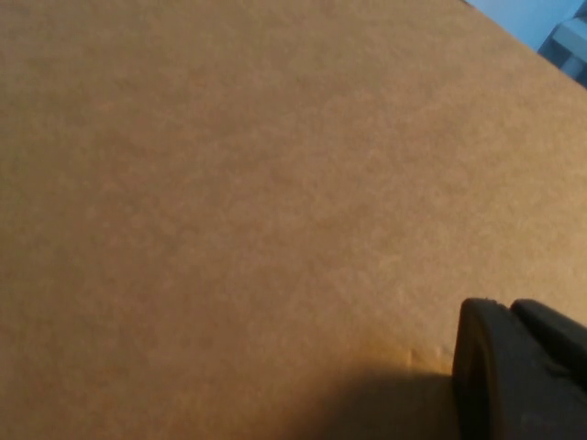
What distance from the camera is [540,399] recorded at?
3.15 inches

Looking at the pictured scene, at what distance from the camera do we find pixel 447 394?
0.388 ft

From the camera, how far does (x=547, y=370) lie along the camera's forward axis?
88 mm

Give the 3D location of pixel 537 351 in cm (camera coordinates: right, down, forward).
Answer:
(4.0, 2.1, 9.4)

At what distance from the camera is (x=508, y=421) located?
74mm

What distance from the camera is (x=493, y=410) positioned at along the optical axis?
0.080 meters

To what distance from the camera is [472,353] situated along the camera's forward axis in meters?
0.104

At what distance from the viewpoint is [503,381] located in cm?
8.5

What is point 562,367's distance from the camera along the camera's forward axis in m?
0.090

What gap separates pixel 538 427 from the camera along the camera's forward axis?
73 mm
